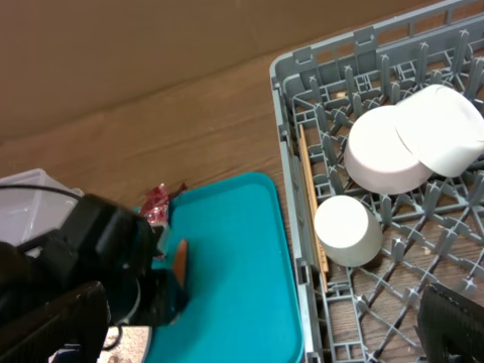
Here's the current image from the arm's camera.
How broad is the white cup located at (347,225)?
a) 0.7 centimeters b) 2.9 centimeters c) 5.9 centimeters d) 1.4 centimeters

c

